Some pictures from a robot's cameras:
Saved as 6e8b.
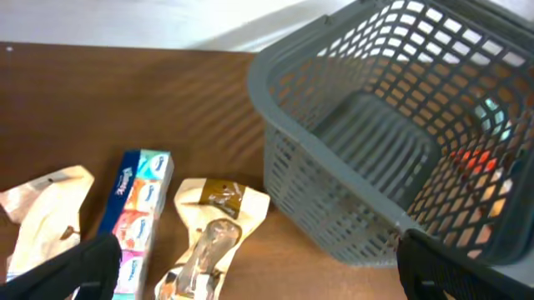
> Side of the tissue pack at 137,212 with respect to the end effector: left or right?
left
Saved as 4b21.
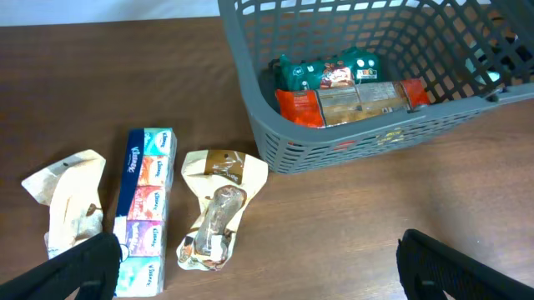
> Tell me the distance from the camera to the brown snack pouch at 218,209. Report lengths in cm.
44.7 cm
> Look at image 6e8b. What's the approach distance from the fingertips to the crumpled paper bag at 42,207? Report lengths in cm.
23.2 cm
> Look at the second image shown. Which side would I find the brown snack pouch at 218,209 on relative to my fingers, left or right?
left
